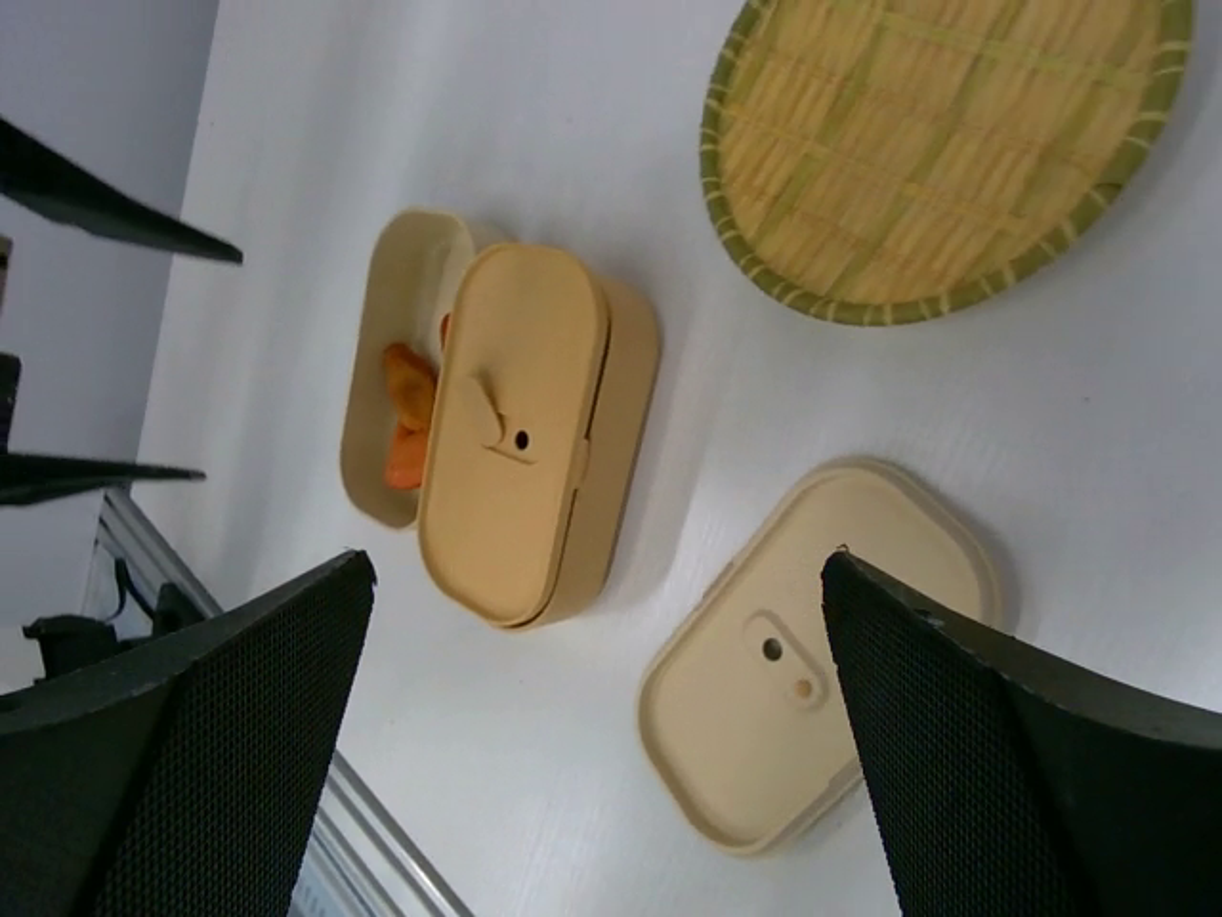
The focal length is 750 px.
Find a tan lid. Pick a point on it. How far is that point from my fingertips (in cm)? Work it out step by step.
Where the fingertips would meet: at (591, 566), depth ~ 14.9 cm
Tan lid: at (527, 329), depth ~ 36.6 cm
Forward = object depth - fingertip depth = 36.6 - 14.9 = 21.7 cm
Right of the fingertips ~ -3.7 cm
Down from the fingertips ~ -8.6 cm
Straight-line distance = sqrt(forward**2 + right**2 + down**2) = sqrt(21.7**2 + (-3.7)**2 + (-8.6)**2) = 23.6 cm
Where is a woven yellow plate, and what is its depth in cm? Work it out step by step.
Position in the image: (905, 153)
Opposite edges: (701, 162), (1142, 162)
Apparent span = 1142 - 701 = 441 px
Physical span ~ 16.8 cm
Distance from the camera = focal length * physical span / apparent span = 750 * 16.8 / 441 = 28.6 cm
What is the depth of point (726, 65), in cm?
33.3
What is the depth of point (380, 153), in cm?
53.1
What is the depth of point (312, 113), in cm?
59.1
